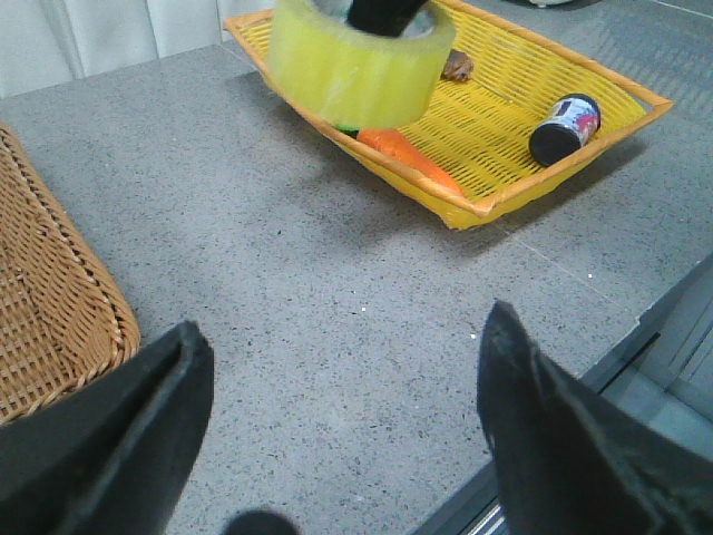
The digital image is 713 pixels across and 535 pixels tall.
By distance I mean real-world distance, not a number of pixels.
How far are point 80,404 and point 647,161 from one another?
1.951 ft

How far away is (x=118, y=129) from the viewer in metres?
0.583

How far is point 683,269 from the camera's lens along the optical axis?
1.447 feet

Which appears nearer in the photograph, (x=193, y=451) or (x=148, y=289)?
(x=193, y=451)

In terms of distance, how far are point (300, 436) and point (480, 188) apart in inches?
11.16

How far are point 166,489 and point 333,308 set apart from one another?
12.31 inches

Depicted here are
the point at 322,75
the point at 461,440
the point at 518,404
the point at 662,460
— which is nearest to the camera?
the point at 662,460

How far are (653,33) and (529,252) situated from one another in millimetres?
568

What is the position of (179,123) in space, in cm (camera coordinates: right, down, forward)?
(-19.3, -13.0, 59.7)

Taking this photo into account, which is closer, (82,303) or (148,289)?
(82,303)

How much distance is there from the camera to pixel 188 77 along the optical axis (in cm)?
68.0

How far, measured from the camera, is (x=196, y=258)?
0.440m

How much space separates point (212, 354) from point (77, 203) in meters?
0.446

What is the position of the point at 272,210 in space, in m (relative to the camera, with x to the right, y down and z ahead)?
(-0.076, -0.029, 0.486)

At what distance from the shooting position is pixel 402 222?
0.476 meters

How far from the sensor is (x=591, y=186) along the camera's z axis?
523 mm

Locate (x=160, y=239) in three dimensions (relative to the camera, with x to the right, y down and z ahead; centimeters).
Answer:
(-16.3, -0.3, 45.5)

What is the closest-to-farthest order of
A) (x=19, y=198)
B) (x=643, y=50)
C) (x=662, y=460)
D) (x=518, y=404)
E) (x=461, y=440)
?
(x=662, y=460)
(x=518, y=404)
(x=461, y=440)
(x=19, y=198)
(x=643, y=50)

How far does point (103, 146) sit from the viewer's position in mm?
558

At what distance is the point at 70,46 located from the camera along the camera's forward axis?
0.643 metres

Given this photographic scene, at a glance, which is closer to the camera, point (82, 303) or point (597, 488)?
point (597, 488)

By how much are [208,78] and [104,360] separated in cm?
47.9

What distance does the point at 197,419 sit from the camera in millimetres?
100
